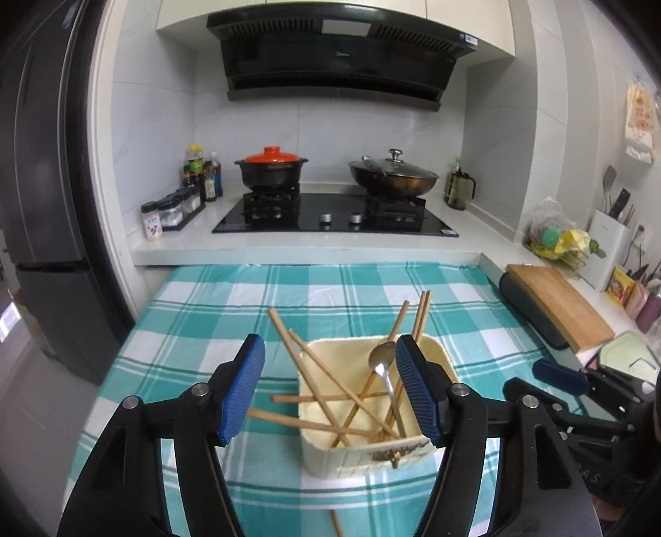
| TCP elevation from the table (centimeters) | 22.9 |
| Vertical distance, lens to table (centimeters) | 32.7 |
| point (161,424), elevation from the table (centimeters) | 24.6 |
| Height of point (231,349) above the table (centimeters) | 0.0 |
